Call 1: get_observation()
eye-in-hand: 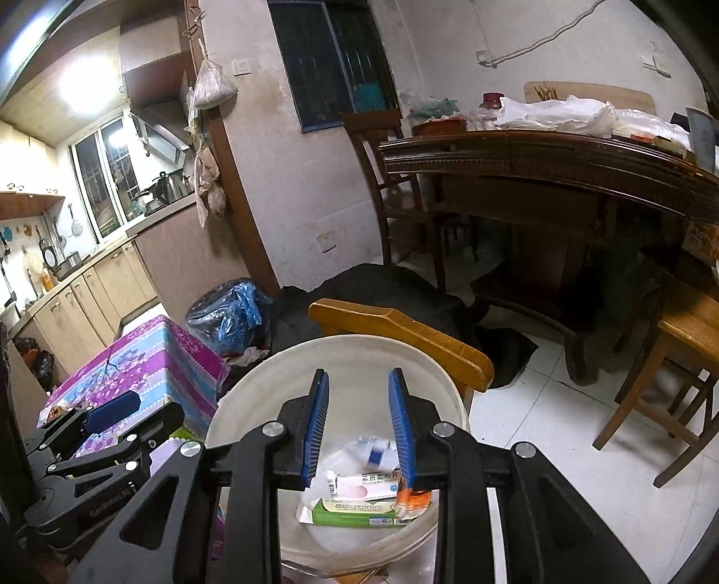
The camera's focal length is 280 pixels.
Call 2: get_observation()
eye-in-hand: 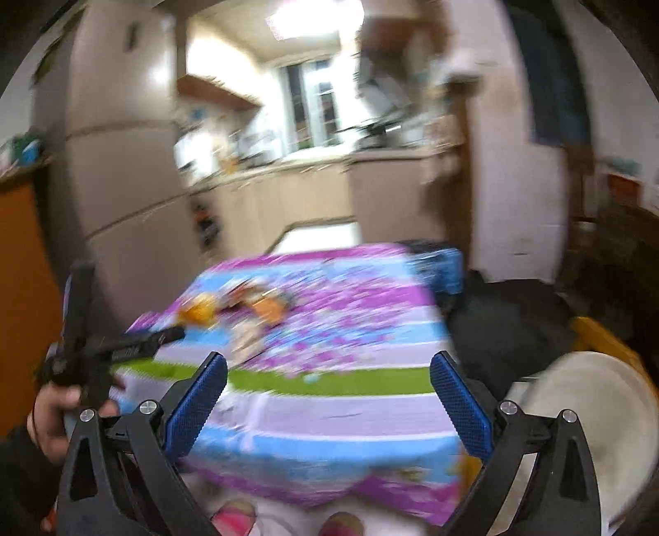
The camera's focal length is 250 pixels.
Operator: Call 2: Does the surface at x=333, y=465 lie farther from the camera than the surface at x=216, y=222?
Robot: No.
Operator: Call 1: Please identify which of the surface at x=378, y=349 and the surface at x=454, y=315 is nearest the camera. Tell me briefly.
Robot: It's the surface at x=378, y=349.
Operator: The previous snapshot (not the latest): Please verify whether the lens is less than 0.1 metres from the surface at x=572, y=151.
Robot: No.
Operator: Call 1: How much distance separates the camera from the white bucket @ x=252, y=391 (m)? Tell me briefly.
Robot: It's 0.293 metres away.
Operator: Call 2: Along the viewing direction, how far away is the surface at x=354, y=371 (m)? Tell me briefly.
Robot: The surface at x=354, y=371 sits about 0.319 metres away.
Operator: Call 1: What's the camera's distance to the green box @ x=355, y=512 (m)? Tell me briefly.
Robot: The camera is 0.296 metres from the green box @ x=355, y=512.
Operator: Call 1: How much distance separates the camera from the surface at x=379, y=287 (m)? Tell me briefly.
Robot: Estimated at 1.235 metres.
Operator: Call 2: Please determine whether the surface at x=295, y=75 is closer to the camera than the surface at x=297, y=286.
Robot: No.
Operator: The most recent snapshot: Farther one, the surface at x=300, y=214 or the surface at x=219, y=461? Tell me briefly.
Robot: The surface at x=300, y=214 is further away.
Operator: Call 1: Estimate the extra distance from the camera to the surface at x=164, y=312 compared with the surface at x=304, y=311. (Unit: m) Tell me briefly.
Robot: Just about 0.947 metres.
